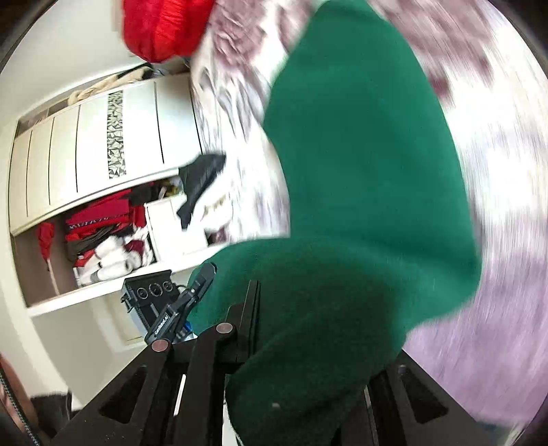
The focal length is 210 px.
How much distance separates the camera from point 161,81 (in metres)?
1.017

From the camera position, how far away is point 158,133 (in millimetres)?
1027

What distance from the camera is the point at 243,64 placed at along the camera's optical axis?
25.2 centimetres

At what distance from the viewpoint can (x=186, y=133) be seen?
1106mm

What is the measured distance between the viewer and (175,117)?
1073 millimetres

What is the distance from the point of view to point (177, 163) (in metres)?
1.080

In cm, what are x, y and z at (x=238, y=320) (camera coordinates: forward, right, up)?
(8.1, -1.4, -3.6)

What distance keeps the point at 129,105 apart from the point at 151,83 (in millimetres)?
231

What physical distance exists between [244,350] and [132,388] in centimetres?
4.4

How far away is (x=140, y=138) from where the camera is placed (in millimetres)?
977

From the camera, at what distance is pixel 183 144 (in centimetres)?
109.7

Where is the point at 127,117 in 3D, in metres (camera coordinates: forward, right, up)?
(0.928, -0.906, 0.729)

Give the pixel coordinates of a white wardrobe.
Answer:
(96, 143)
